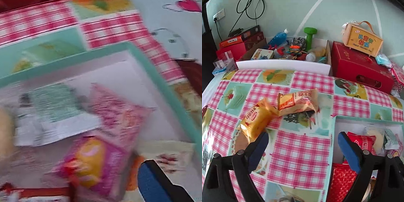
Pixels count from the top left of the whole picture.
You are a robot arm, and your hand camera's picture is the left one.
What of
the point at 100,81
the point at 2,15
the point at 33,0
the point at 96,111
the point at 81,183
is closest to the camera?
the point at 81,183

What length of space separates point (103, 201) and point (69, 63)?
0.492 feet

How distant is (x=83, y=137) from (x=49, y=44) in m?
0.144

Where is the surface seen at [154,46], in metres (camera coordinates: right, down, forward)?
(0.075, -0.073, 0.299)

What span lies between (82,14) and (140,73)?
120 millimetres

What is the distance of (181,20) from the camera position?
0.338 metres

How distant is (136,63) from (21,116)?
5.94 inches

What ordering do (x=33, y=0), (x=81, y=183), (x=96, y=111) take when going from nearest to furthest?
(x=81, y=183), (x=96, y=111), (x=33, y=0)

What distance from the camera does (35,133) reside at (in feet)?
0.594

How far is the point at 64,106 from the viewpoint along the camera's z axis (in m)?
0.189

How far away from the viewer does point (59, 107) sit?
188 mm

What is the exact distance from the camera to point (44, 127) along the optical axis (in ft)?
0.599

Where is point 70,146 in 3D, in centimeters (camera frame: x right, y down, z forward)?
(-2.7, 4.1, 20.1)

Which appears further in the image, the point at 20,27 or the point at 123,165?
the point at 20,27

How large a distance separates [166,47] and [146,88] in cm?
8.0

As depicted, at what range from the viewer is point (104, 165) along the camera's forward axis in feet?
0.569

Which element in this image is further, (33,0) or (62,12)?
(33,0)

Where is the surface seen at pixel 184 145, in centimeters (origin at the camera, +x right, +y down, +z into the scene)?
(8.4, 4.3, 21.1)

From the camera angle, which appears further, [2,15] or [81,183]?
[2,15]

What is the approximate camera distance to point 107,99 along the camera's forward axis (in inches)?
8.27

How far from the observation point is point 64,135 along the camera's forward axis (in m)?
0.187

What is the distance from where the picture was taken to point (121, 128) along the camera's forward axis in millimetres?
192

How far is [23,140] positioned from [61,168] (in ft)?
0.127
